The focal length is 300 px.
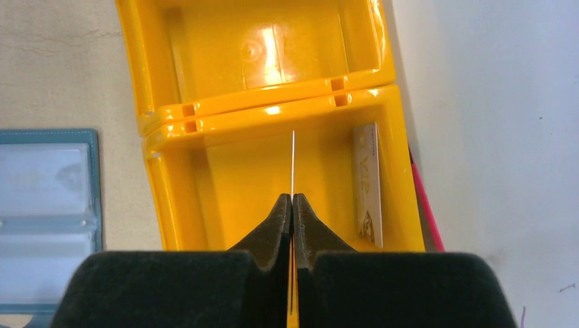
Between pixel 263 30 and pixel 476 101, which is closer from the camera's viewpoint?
pixel 476 101

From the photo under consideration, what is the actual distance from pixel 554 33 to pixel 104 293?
8.50 inches

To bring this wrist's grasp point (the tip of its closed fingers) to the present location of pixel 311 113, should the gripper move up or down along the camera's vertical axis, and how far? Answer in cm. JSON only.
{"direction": "up", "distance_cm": 4.7}

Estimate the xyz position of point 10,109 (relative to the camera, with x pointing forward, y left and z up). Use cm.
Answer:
(25.2, 24.4, 5.1)

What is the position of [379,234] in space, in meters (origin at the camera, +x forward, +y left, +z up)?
(0.199, -0.057, -0.044)

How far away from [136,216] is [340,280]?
0.265 m

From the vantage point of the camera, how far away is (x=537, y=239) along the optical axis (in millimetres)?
179

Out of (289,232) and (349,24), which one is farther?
(349,24)

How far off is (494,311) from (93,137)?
292mm

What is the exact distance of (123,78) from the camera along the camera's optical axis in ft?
0.818

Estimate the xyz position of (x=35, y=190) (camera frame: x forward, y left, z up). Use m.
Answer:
(0.244, 0.216, -0.018)

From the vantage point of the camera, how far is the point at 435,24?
190mm

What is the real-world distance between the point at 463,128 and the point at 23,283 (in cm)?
36.7

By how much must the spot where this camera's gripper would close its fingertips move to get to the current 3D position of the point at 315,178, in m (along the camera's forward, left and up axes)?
(0.098, -0.019, 0.008)

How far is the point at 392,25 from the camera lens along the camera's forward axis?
0.207 metres

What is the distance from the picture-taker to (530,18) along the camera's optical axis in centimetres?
15.8

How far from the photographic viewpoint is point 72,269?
0.248 metres

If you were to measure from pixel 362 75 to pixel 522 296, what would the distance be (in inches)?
6.98

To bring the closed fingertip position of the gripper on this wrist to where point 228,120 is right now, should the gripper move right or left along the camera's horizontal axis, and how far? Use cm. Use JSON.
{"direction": "left", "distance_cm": 3.7}

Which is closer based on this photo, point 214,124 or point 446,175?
point 214,124

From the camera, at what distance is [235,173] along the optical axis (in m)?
0.249

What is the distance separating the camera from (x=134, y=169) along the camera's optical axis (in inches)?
9.93

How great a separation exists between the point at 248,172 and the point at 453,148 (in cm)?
15.5

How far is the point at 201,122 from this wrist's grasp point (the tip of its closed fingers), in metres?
0.070

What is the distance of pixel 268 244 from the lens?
0.269 ft

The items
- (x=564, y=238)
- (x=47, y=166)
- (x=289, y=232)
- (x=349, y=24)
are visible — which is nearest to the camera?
(x=289, y=232)

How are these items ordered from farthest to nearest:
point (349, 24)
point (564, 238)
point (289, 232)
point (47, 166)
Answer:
point (47, 166)
point (349, 24)
point (564, 238)
point (289, 232)
